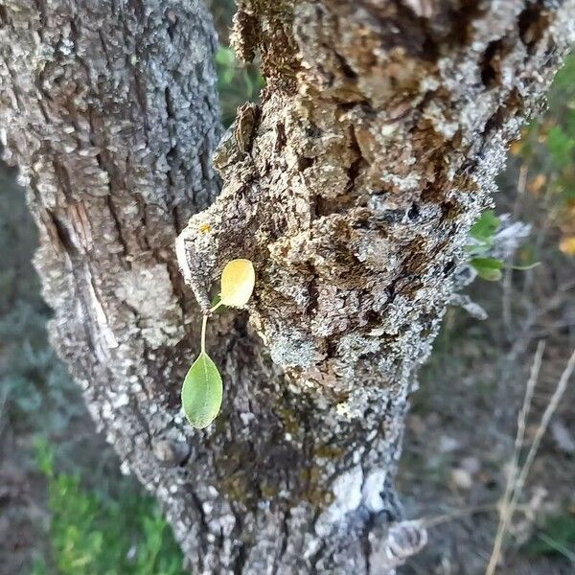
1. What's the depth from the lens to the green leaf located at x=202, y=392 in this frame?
The green leaf located at x=202, y=392 sits about 0.382 m away.
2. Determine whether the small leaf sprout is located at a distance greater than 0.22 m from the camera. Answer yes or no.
yes
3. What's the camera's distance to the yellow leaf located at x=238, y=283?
That's 0.364 m.
